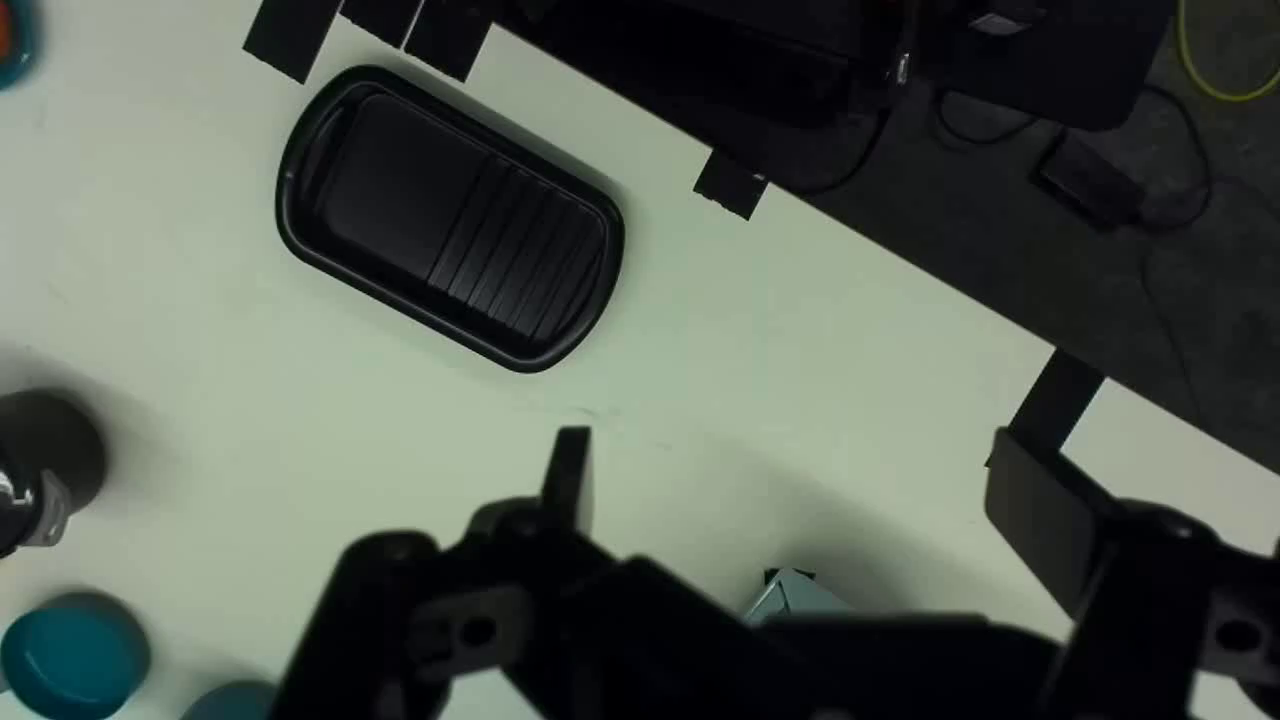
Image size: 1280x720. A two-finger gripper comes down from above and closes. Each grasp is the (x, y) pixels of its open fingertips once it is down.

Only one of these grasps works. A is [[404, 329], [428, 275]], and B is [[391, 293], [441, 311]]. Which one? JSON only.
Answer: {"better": "A", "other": "too_narrow"}

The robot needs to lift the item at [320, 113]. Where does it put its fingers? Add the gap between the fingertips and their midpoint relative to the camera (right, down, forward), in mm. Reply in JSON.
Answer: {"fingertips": [[405, 324], [428, 280]], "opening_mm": 41, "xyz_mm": [-182, -48, 586]}

